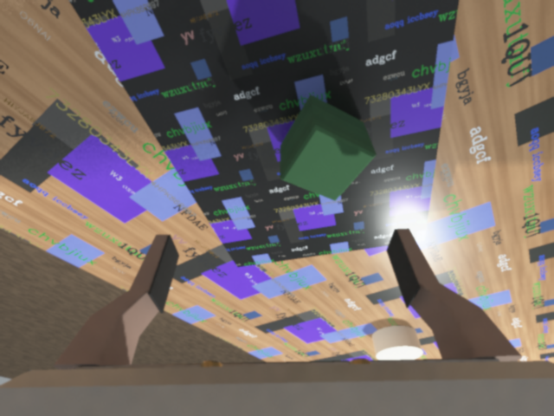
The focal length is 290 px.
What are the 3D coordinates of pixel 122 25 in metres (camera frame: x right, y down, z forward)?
(-0.060, -0.071, 0.113)

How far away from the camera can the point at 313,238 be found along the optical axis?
203 millimetres

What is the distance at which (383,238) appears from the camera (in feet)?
0.661

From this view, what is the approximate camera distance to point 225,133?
0.145 metres

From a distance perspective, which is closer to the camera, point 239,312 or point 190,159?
point 190,159

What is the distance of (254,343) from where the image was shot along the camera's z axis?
0.420 m

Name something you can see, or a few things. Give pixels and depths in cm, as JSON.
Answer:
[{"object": "block", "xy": [325, 149], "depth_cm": 11.6}, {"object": "cap", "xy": [396, 343], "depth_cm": 35.7}, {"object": "book", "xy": [254, 92], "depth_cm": 13.1}]

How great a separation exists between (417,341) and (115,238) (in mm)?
367

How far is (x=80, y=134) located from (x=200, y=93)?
0.339 ft

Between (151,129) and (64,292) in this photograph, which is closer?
(151,129)

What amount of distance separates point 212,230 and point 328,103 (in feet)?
0.502

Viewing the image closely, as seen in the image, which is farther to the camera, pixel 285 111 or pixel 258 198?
pixel 258 198

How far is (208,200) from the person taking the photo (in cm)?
17.8

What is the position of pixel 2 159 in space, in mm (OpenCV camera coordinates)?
(-188, -33, 197)

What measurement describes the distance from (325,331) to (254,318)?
10.1cm

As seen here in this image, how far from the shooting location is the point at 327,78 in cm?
12.6

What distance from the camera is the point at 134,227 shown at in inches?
9.61

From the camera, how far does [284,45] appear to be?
0.117 m
